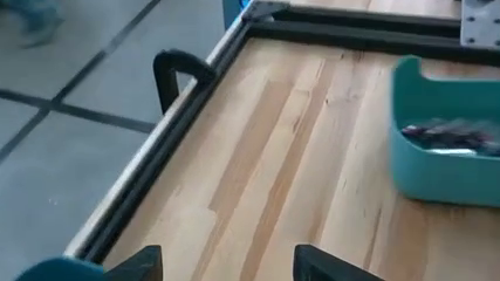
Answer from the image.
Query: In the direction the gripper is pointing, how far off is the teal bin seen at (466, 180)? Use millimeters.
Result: 216
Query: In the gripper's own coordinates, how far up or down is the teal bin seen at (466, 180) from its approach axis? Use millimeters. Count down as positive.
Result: 42
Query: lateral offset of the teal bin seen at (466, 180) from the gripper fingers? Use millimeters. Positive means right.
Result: 221
